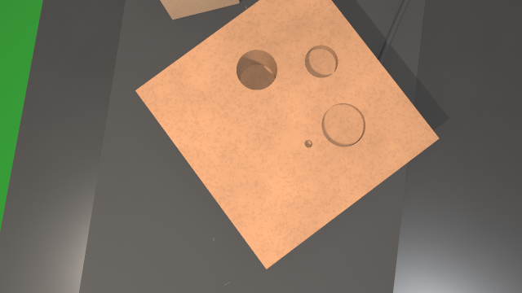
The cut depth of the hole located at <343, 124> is 0.2in.
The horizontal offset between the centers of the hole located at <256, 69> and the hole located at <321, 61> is 2.2in.
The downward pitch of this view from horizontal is 87 degrees.
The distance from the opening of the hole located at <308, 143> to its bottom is 0.2in.
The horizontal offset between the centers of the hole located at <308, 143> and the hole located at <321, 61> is 2.8in.
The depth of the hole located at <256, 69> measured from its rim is 1.6in.
